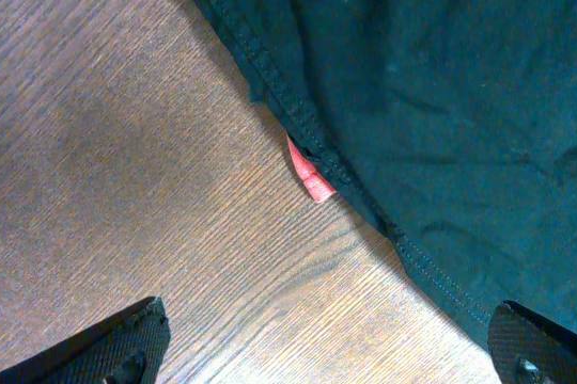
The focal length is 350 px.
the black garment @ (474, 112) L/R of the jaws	right
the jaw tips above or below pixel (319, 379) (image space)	above
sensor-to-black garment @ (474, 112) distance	202 mm
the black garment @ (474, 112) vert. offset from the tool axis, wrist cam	up 29 mm
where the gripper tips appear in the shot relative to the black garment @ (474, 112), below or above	below
